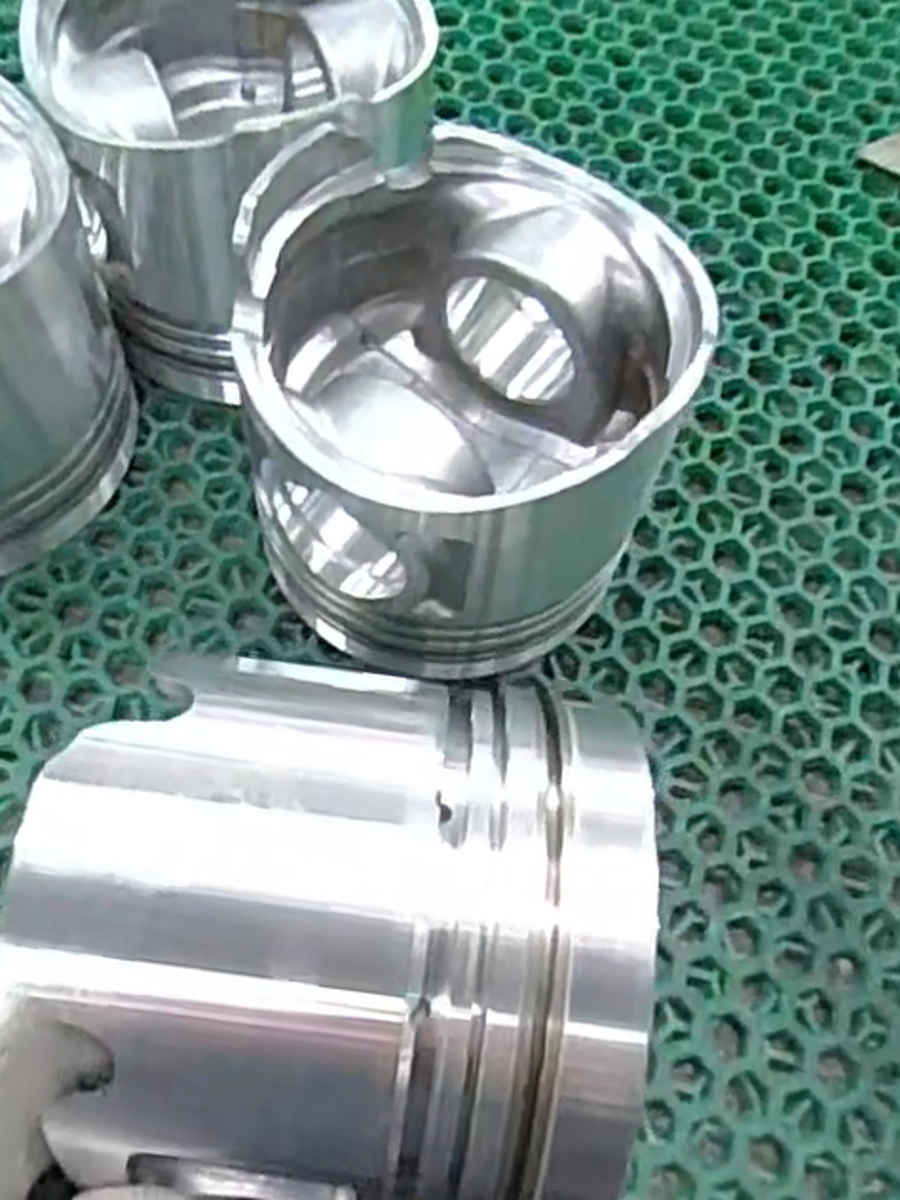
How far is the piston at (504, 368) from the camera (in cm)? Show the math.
Opposite edges: (465, 125), (465, 681)
Actual size: about 12.4 cm
Size in the image = 681 - 125 = 556 px
Focal length: about 1120 px
Depth = focal length * actual size / size in the image = 1120 * 12.4 / 556 = 25.0 cm
